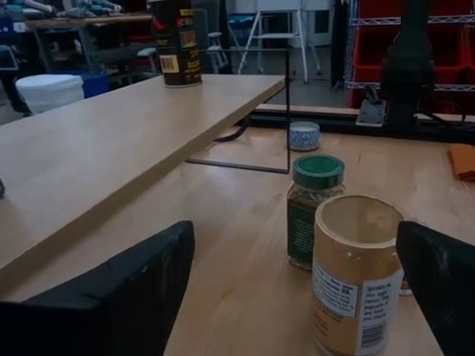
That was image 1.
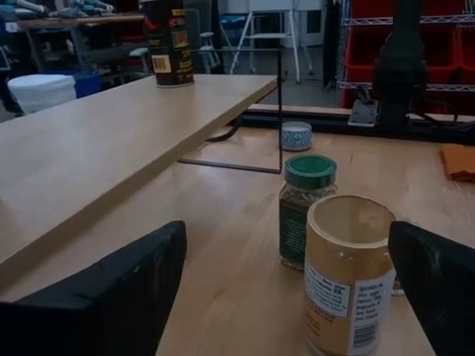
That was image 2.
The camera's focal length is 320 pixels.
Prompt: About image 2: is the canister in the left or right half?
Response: Right.

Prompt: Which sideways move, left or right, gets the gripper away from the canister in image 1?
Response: Left.

